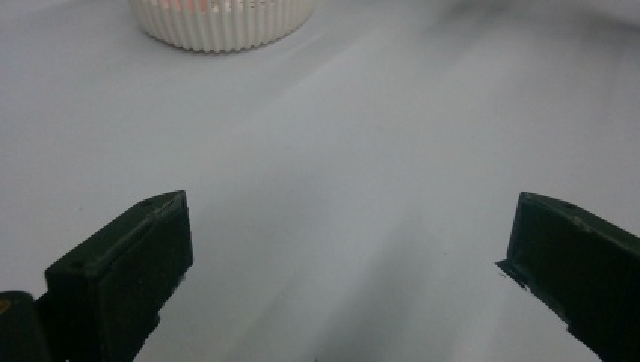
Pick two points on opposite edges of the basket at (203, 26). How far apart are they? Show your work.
Actual span ≈ 11.2 cm
Edges: (142, 26), (298, 26)
Apparent span = 298 − 142 = 156 px
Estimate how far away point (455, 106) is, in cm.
23.0
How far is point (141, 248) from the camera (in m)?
0.067
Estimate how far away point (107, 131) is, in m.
0.187
